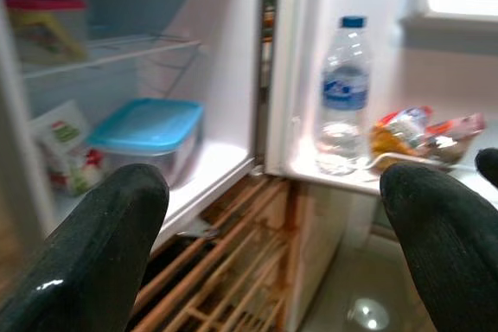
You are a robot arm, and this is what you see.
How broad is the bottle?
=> approx. 59 mm
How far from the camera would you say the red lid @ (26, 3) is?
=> approx. 349 mm
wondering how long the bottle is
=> approx. 220 mm
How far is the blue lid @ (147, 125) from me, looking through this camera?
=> approx. 513 mm
